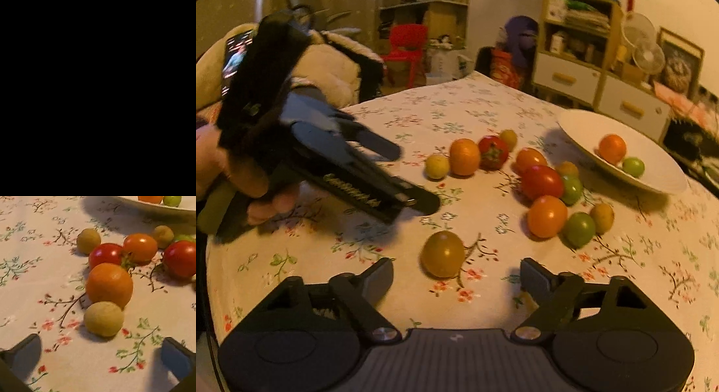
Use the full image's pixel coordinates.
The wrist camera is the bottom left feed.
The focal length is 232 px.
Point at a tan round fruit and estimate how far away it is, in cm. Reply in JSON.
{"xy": [104, 319], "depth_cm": 15.5}
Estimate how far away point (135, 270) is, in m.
0.226
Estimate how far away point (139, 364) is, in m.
0.148
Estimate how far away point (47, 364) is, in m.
0.146
